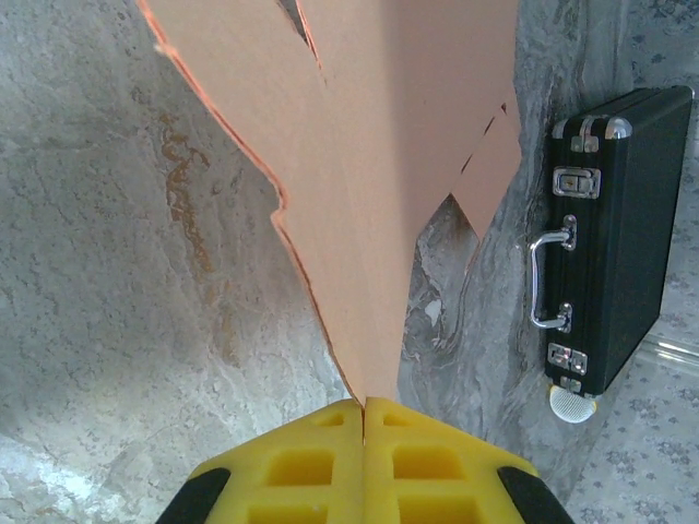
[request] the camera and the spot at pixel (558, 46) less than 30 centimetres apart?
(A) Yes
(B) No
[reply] B
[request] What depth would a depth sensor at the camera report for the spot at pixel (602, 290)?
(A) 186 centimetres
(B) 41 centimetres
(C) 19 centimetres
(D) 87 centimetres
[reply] B
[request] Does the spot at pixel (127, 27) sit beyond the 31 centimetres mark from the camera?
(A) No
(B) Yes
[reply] A
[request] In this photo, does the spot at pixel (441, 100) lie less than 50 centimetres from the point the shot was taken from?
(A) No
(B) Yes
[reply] B
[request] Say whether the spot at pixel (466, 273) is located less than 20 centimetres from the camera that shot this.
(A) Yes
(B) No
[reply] B
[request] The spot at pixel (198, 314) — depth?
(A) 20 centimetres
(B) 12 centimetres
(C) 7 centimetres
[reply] A
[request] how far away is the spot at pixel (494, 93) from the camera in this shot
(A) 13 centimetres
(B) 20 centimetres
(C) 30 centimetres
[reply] C
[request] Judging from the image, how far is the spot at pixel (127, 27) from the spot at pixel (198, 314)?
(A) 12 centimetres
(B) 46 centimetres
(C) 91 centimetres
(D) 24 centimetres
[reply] A
